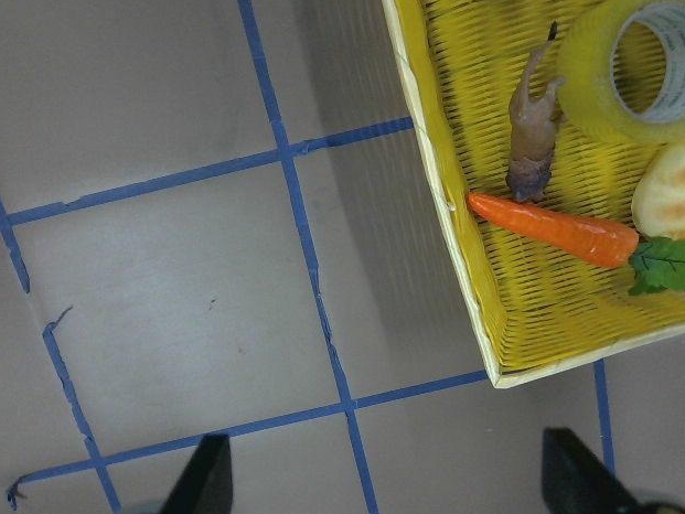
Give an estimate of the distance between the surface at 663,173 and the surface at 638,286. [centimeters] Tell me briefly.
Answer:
Close to 9.5 cm.
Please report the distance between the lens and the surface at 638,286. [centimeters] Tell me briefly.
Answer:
Maybe 43.0 cm.
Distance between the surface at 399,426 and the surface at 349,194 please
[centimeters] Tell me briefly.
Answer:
Best guess: 22.2 cm.
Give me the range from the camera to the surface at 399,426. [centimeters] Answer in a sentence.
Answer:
I'd say 47.9 cm.
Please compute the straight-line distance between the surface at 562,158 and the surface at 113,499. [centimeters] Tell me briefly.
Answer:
About 51.6 cm apart.
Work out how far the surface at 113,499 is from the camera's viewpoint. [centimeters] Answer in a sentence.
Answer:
The depth is 49.2 cm.
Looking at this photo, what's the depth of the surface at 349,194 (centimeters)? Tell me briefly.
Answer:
42.9 cm or so.
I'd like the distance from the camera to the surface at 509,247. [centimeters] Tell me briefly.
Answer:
Roughly 43.2 cm.
